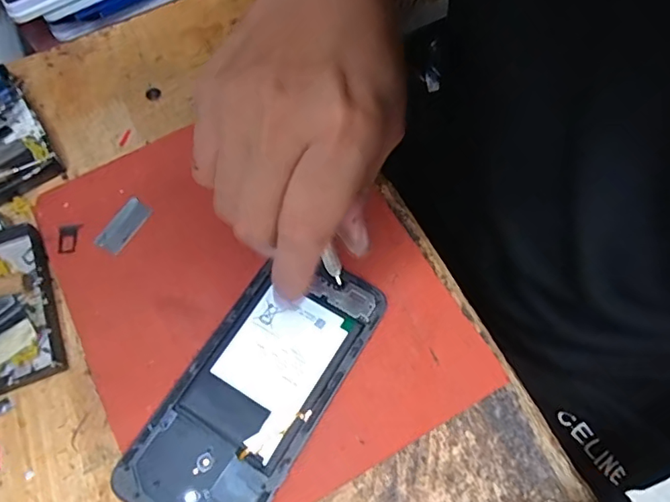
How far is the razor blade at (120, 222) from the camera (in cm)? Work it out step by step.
Endpoints: (143, 202), (103, 249)
True size ≈ 3.9 cm
Size in the image = √((143 - 103)² + (249 - 202)²) = 62 px
Focal length ≈ 530 px
Distance = focal length × true size / size in the image = 530 × 3.9 / 62 = 33.3 cm
